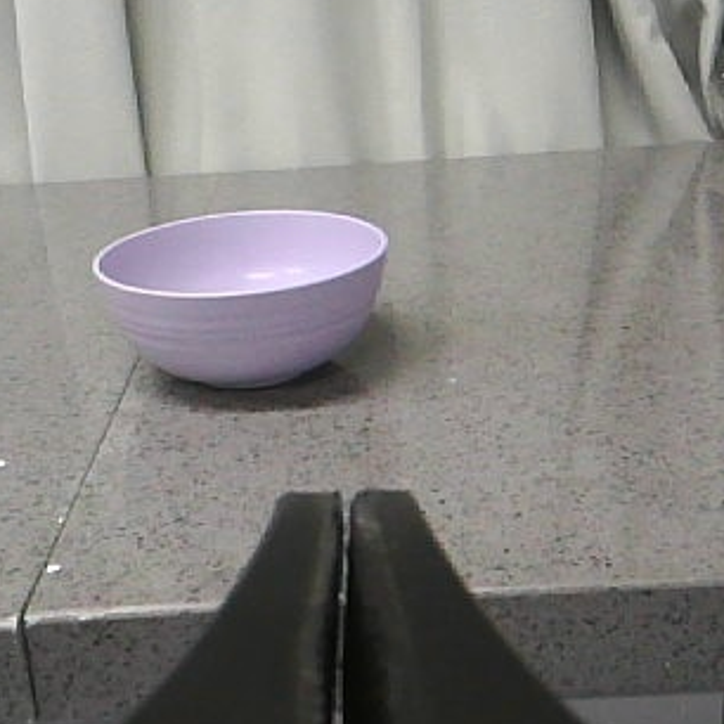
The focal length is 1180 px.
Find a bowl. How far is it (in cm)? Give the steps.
Location: (237, 299)
Endpoints: (105, 299), (375, 299)
Size in the image = 375 − 105 = 270 px
Real size ≈ 11.6 cm
Depth = focal length × real size / size in the image = 1180 × 11.6 / 270 = 50.7 cm
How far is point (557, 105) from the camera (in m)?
0.973
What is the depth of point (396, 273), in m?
0.683
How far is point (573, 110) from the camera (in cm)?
97.2
